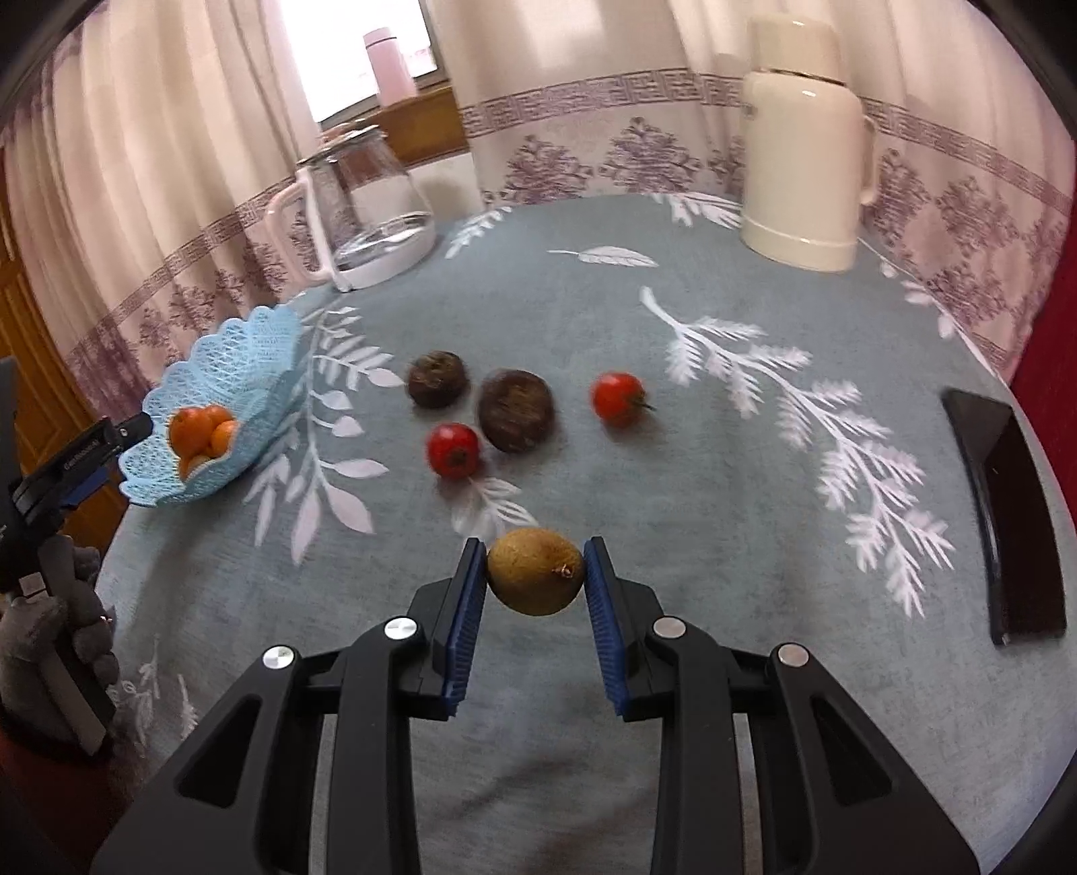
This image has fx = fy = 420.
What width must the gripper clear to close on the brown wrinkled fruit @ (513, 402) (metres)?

around 0.039 metres

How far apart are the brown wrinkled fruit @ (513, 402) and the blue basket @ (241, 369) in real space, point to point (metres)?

around 0.315 metres

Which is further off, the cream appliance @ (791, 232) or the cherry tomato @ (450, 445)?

the cream appliance

